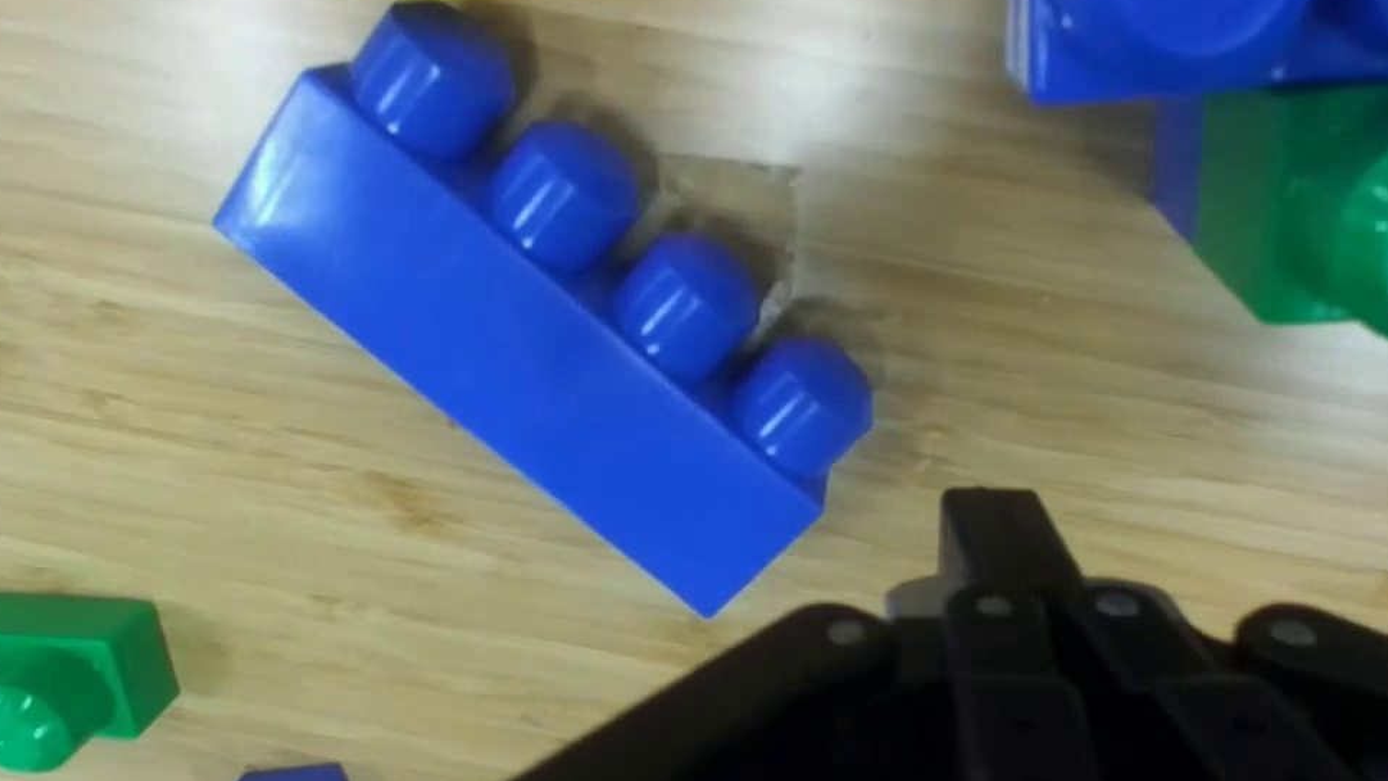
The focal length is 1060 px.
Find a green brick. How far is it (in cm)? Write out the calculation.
Location: (36, 672)
Endpoints: (26, 770), (35, 594)
Size in pixels = sqrt((35 - 26)^2 + (770 - 594)^2) = 176 px
Actual size: about 4.5 cm
Depth = focal length * actual size / size in pixels = 1060 * 4.5 / 176 = 27.1 cm
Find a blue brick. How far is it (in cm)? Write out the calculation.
Location: (440, 243)
Endpoints: (295, 85), (819, 514)
Size in pixels = sqrt((819 - 295)^2 + (514 - 85)^2) = 677 px
Actual size: about 12.6 cm
Depth = focal length * actual size / size in pixels = 1060 * 12.6 / 677 = 19.7 cm
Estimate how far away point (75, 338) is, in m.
0.25
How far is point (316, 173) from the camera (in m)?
0.20
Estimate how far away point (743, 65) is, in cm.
21.1
